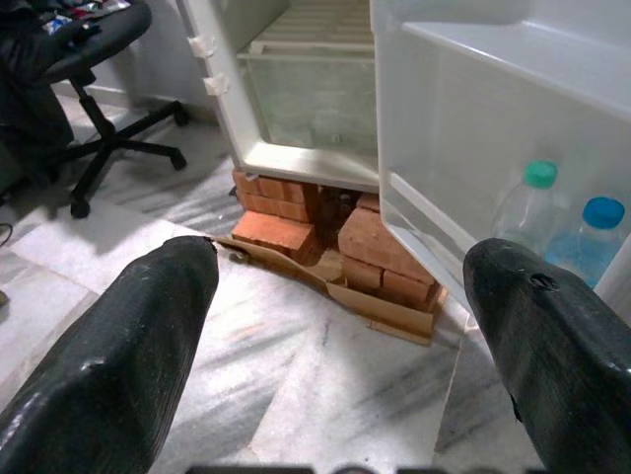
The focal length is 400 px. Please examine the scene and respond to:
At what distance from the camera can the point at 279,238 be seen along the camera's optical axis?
3.371 ft

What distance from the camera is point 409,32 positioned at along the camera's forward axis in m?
0.447

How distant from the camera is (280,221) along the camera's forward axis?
106.4 centimetres

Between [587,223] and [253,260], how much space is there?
82.5 cm

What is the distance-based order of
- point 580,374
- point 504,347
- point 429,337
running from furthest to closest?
1. point 429,337
2. point 504,347
3. point 580,374

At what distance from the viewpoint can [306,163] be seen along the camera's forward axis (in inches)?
36.65

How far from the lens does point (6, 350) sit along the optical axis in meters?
1.006

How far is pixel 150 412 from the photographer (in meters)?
0.066

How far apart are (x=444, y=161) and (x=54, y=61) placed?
102.1 centimetres

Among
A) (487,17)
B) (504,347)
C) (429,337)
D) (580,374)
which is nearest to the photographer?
(580,374)

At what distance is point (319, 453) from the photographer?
74.7cm

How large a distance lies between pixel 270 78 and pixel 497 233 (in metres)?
0.599

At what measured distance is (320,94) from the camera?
848mm

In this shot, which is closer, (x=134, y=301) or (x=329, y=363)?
(x=134, y=301)

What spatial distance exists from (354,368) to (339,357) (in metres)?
0.040

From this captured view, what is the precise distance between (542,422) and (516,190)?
42.5cm

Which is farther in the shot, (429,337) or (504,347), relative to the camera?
(429,337)

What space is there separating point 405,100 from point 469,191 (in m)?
0.148

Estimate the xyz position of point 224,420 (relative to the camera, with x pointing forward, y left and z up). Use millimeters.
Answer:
(815, 196, -377)

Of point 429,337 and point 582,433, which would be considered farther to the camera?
point 429,337

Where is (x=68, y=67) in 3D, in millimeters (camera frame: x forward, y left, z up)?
(1032, 656, 441)

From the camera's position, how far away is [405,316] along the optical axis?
85.5 cm

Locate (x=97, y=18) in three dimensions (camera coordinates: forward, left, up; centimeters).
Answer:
(111.3, 62.7, 61.4)
